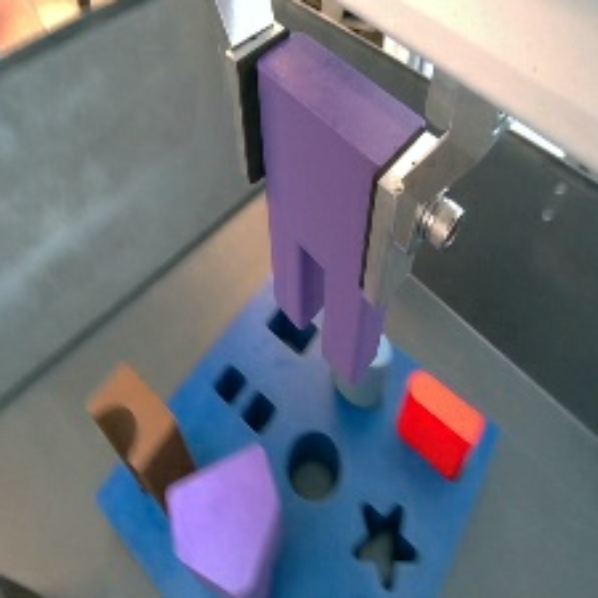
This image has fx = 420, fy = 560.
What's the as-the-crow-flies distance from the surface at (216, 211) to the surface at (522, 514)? roughly 15.7 inches
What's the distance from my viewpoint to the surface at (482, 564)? roughly 13.2 inches
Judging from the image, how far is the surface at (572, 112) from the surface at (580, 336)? roughly 14.6 inches
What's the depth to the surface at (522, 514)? roughly 13.9 inches
